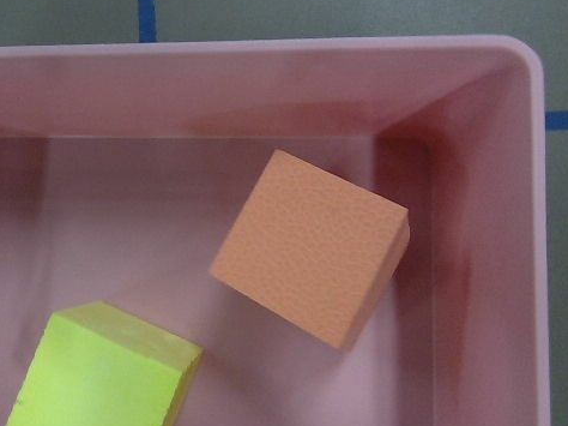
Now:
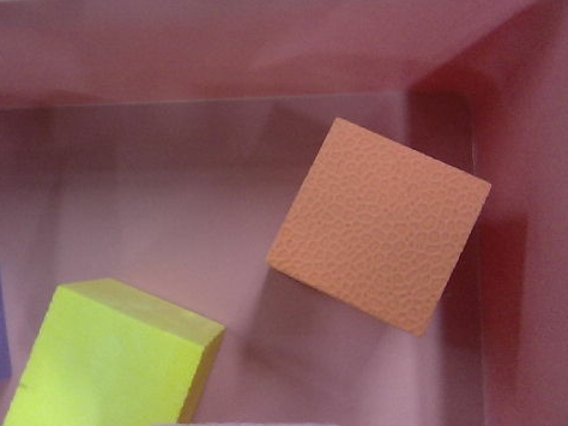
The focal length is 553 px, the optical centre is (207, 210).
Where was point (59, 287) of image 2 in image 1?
[52, 315]
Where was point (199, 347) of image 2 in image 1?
[178, 372]
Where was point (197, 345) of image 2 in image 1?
[176, 369]
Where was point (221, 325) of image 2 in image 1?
[199, 348]
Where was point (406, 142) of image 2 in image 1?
[370, 178]
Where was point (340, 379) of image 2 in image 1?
[306, 396]
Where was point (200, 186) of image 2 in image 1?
[183, 216]
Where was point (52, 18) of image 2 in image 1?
[50, 73]
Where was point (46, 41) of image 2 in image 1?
[44, 89]
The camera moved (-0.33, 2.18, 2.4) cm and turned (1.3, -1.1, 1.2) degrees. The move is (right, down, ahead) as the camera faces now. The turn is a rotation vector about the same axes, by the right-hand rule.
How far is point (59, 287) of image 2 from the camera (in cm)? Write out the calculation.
Match in image 1: (52, 315)
Lens distortion: small
Corrected for the turn = (52, 315) rotated by (-1.3, 1.1, -1.2) degrees = (65, 331)
Parallax in y = 331 - 287 = 44 px
Pixels from centre = 331 - 210 = 121 px
Depth = (focal length · move down - pixels from centre · move ahead) / parallax = (553 · 2.18 - 121 · 2.4) / 44 = (1205.54 - 290.4) / 44 = 915.14 / 44 = 20.8 cm
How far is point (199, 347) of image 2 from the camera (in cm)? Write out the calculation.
Match in image 1: (178, 372)
Lens distortion: small
Corrected for the turn = (178, 372) rotated by (-1.3, 1.1, -1.2) degrees = (192, 386)
Parallax in y = 386 - 347 = 39 px
Pixels from centre = 386 - 210 = 176 px
Depth = (focal length · move down - pixels from centre · move ahead) / parallax = (553 · 2.18 - 176 · 2.4) / 39 = (1205.54 - 422.4) / 39 = 783.14 / 39 = 20.1 cm
